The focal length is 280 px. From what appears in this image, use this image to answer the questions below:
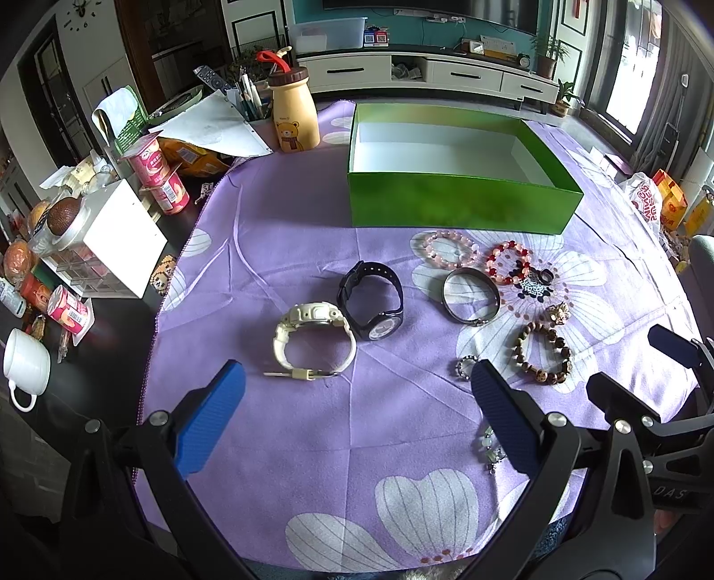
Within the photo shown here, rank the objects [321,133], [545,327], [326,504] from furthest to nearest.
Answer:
[321,133]
[545,327]
[326,504]

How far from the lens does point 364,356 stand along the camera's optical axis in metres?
0.222

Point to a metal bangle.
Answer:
(471, 295)

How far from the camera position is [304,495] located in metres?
0.159

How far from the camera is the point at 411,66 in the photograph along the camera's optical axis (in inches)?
57.22

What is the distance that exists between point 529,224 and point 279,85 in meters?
0.389

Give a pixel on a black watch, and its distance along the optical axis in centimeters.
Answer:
(373,301), 25.0 centimeters

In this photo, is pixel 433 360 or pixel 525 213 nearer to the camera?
pixel 433 360

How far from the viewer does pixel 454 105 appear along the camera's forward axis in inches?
60.43

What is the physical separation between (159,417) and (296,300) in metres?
0.194

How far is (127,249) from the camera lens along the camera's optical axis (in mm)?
241

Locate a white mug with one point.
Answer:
(25, 368)

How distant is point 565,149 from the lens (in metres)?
0.432

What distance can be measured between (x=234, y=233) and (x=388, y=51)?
69.49 inches

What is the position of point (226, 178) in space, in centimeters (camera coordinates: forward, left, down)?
(37.6, 20.6, -16.5)

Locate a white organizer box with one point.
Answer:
(118, 248)

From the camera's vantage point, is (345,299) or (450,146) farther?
(450,146)

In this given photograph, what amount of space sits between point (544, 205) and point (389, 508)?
13.06 inches

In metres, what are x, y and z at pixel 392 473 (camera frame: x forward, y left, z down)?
(0.168, -0.026, 0.142)

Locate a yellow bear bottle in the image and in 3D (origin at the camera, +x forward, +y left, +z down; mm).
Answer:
(295, 114), at (354, 94, -256)

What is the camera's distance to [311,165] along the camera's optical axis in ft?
1.250

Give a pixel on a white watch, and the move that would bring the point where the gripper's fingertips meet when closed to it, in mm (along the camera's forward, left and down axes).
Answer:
[313,341], offset (100, 38, 16)

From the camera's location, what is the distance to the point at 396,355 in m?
0.221
